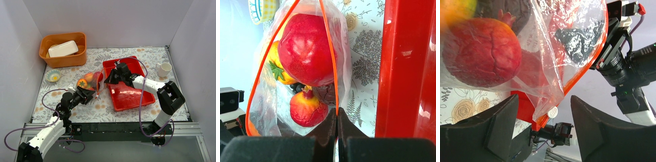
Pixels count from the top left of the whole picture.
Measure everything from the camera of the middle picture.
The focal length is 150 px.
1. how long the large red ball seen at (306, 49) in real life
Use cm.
7.7 centimetres
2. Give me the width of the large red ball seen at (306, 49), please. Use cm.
5.4 centimetres
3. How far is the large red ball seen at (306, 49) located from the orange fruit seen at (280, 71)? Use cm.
12.8 centimetres
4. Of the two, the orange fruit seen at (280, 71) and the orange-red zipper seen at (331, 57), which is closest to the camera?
the orange-red zipper
